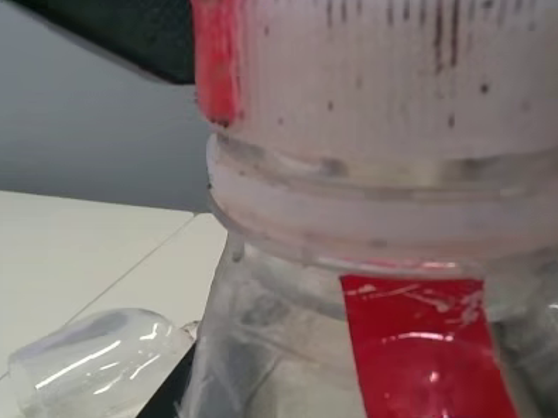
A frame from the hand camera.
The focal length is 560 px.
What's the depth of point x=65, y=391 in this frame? About 28.8cm
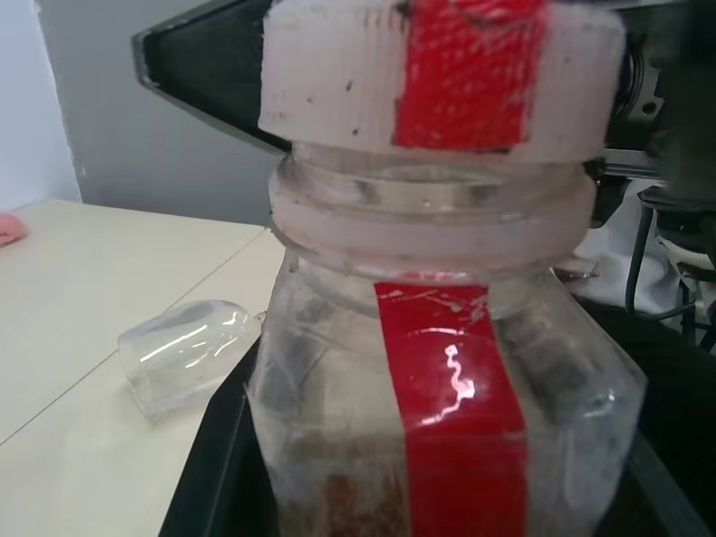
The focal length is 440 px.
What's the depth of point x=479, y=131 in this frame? About 6.7cm
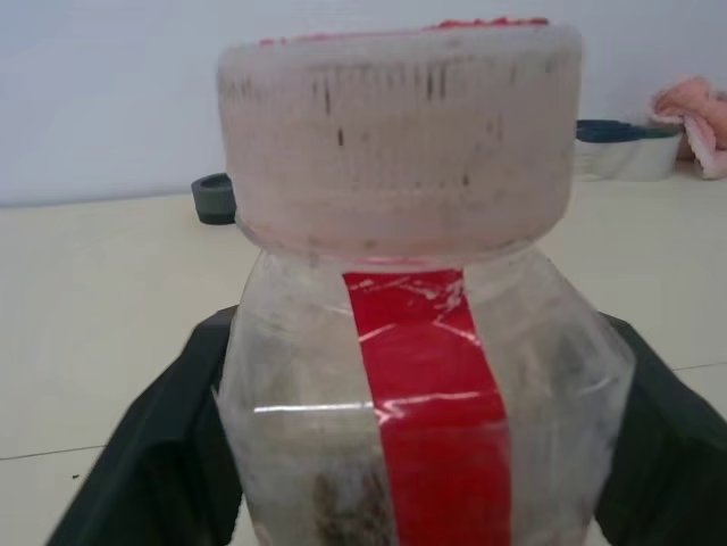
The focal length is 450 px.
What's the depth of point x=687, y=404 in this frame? About 6.4cm
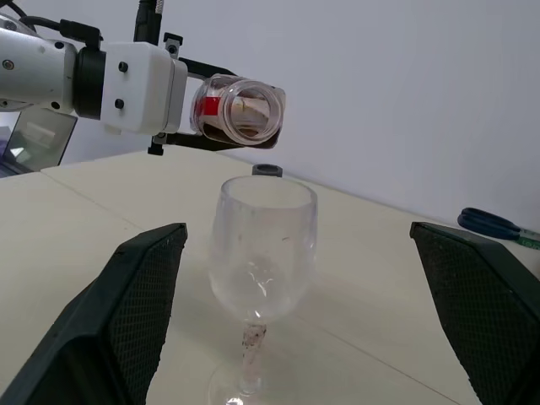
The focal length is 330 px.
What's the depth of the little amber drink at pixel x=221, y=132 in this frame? About 20.9cm
